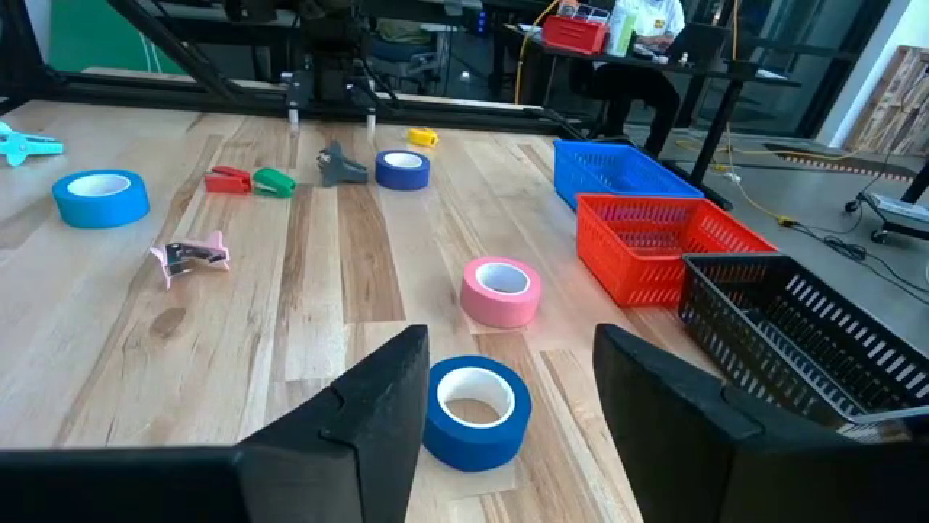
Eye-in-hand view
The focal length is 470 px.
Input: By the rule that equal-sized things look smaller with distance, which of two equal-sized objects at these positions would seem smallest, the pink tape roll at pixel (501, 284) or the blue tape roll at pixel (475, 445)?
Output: the pink tape roll
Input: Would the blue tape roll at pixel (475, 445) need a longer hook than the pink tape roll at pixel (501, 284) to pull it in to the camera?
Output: no
